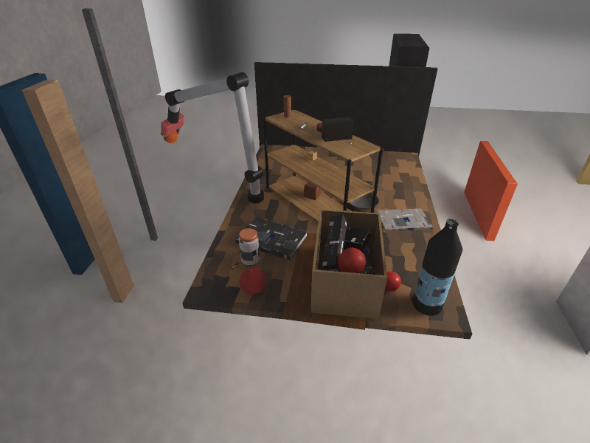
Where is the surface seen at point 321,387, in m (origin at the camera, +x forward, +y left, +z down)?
(1.883, -0.134, 0.852)

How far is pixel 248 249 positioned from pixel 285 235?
192 mm

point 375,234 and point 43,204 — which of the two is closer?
point 375,234

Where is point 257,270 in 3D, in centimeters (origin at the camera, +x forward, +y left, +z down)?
(113.8, 11.5, 15.2)

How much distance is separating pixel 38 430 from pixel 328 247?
1695 mm

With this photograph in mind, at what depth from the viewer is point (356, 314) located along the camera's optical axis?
42.41 inches

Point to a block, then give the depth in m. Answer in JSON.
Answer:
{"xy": [337, 129], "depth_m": 1.281}

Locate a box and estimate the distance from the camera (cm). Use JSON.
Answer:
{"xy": [357, 238], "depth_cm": 114.8}

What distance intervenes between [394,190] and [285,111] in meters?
0.605

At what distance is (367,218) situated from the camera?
1.225 metres

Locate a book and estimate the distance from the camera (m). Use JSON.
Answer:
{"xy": [404, 220], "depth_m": 1.459}

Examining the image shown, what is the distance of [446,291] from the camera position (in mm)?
1036

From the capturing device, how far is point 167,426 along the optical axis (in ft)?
5.684

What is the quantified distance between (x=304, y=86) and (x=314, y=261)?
1138mm

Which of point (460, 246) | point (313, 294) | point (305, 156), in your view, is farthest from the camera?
point (305, 156)

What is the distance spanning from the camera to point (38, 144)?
2096mm

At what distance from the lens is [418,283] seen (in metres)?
1.070

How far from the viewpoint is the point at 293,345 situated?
2089 mm

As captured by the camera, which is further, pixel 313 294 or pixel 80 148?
pixel 80 148

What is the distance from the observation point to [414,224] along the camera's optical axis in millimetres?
1435
